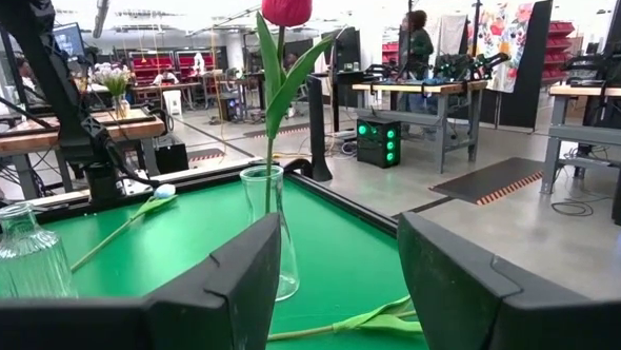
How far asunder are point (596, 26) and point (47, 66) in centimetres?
590.2

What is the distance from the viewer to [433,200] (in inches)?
107.23

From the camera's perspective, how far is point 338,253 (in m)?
0.464

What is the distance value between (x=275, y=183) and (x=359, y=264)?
0.168 meters

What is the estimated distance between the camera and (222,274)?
2.60 inches

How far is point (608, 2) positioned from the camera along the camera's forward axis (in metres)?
4.250

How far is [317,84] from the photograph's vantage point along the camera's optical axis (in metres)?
3.148

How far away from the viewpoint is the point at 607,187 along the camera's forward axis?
2790 millimetres

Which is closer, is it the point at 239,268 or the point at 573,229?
the point at 239,268

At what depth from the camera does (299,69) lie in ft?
0.943

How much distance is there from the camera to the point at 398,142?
3.652 metres

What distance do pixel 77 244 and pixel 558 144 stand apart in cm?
309.7

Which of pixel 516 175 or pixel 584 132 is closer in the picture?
pixel 584 132

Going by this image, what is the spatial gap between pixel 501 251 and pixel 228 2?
15.421ft

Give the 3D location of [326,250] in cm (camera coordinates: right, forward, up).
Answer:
(2.2, 47.2, -10.3)

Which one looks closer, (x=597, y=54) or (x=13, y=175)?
(x=13, y=175)

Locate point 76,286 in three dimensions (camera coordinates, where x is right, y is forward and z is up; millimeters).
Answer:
(-298, 428, -142)

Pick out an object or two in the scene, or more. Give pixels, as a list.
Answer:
- slim vase (286, 260)
